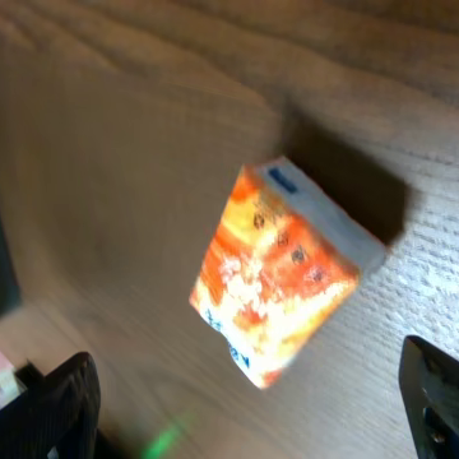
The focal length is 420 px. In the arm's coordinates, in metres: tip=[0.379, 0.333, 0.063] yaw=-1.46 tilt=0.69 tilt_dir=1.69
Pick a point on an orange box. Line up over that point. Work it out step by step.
Orange box: at (290, 256)
Where the gripper would land: (318, 305)
Gap right in the image: about -0.011 m
Gap up in the image: about 0.012 m
Image right, in the arm's axes = (cos(yaw), sin(yaw)) = (cos(-1.46), sin(-1.46)) = (0.111, -0.994)
Image up, in the arm's axes = (-sin(yaw), cos(yaw)) = (0.994, 0.111)
Move = gap right * image right + gap up * image up = -0.011 * (0.111, -0.994) + 0.012 * (0.994, 0.111) = (0.011, 0.012) m
New position = tip + move = (0.379, 0.333) + (0.011, 0.012) = (0.390, 0.345) m
Length of the move = sqrt(0.011^2 + 0.012^2) = 0.016 m
Lined up before the move (within 0.02 m)? 0.016 < 0.02, so yes
